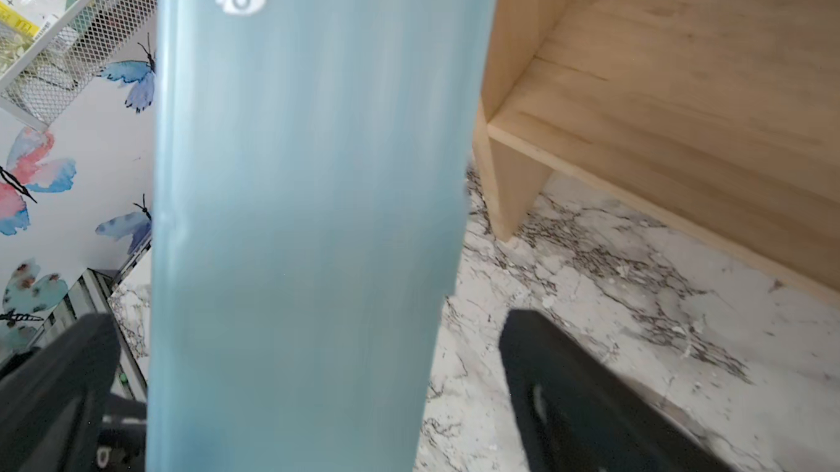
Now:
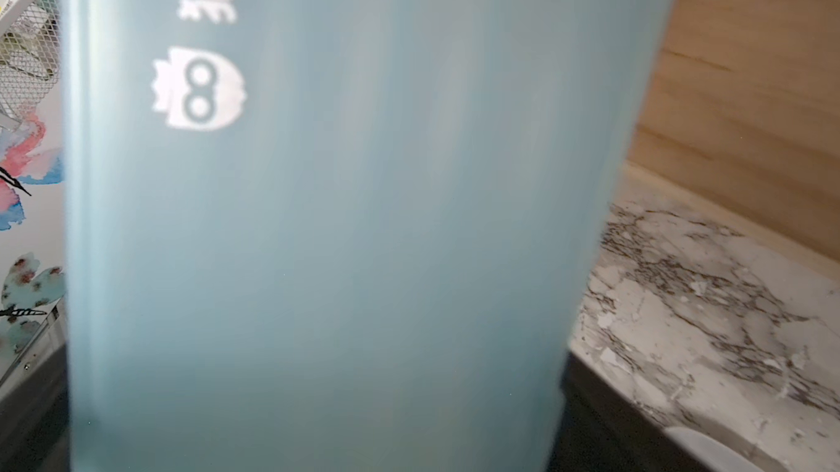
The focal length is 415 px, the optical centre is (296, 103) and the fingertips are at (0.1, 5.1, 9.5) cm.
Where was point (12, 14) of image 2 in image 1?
[50, 33]
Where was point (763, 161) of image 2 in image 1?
[623, 144]
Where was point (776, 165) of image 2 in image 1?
[633, 146]
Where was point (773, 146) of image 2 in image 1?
[632, 133]
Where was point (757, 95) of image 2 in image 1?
[623, 98]
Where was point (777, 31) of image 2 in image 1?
[639, 52]
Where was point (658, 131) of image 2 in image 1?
[554, 124]
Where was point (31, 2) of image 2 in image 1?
[67, 23]
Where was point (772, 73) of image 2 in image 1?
[634, 81]
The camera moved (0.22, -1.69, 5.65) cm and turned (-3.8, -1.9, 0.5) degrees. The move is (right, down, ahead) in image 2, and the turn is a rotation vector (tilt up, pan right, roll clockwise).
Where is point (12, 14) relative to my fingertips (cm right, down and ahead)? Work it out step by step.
In image 1: (50, 33)
Lens distortion: small
Corrected for the turn = (50, 33) rotated by (3.8, 1.9, -0.5) degrees = (64, 8)
Disparity in x = 64 − 12 = 52 px
Pixels from centre = 64 − 296 = -232 px
Depth = (focal length × move right − pixels from centre × move ahead) ÷ disparity = (415 × 0.22 − (-232) × 5.65) ÷ 52 = (91.3 − (-1310.8)) ÷ 52 = 1402.1 ÷ 52 = 27.0 cm
Right of the camera ≈ -18.6 cm
Down from the camera ≈ -5.4 cm
From the fingertips = (right, down, depth) − fingertips = (-18.6, -5.4, 27.0) − (0.1, 5.1, 9.5) = (-18.7, -10.5, 17.5) cm
Would closing now pinch that exact spot? no
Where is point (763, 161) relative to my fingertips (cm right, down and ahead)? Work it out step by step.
In image 1: (623, 144)
Lens distortion: small
Corrected for the turn = (623, 144) rotated by (3.8, 1.9, -0.5) degrees = (645, 114)
Disparity in x = 645 − 763 = -118 px
Pixels from centre = 645 − 296 = 349 px
Depth = (focal length × move right − pixels from centre × move ahead) ÷ disparity = (415 × 0.22 − 349 × 5.65) ÷ (-118) = (91.3 − 1971.85) ÷ (-118) = -1880.55 ÷ (-118) = 15.9 cm
Right of the camera = (x − centre x) × depth ÷ focal length = (763 − 296) × 15.9 ÷ 415 = 17.9 cm
Down from the camera = (y − centre y) × depth ÷ focal length = (161 − 103) × 15.9 ÷ 415 = 2.2 cm
From the fingertips = (right, down, depth) − fingertips = (17.9, 2.2, 15.9) − (0.1, 5.1, 9.5) = (17.8, -2.9, 6.4) cm
Would closing now pinch that exact spot? no
